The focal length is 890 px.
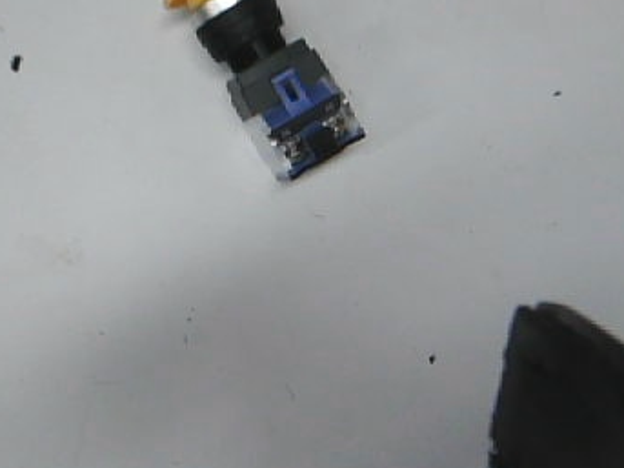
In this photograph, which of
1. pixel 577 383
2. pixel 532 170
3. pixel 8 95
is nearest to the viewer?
pixel 577 383

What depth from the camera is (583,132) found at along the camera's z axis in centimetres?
32.9

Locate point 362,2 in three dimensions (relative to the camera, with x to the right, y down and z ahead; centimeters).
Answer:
(1.9, -8.5, 32.3)

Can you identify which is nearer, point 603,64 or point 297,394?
point 297,394

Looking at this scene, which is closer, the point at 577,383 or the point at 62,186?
the point at 577,383

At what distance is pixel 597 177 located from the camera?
328 mm

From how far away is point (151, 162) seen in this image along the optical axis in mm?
310

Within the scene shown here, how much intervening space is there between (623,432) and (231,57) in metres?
0.219

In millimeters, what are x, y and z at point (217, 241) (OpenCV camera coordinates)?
(-33, 3, 311)

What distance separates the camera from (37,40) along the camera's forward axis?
30.8 centimetres

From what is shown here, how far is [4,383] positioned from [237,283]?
0.085m

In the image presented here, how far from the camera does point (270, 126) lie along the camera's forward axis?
28.1cm

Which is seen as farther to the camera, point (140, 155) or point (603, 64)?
point (603, 64)

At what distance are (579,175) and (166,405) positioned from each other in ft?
0.544

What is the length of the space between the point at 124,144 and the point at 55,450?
0.105m

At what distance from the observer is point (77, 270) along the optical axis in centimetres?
30.4

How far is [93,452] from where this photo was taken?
301 millimetres

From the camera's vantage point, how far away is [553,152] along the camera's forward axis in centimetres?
32.7

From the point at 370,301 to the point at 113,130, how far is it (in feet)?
0.354

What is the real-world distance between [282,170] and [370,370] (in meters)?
0.075

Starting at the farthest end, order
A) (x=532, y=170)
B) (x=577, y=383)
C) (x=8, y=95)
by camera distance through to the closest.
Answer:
(x=532, y=170) > (x=8, y=95) > (x=577, y=383)

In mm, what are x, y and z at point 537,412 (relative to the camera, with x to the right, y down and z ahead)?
(25, 20, 105)

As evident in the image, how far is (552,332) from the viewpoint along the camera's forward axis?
0.336ft
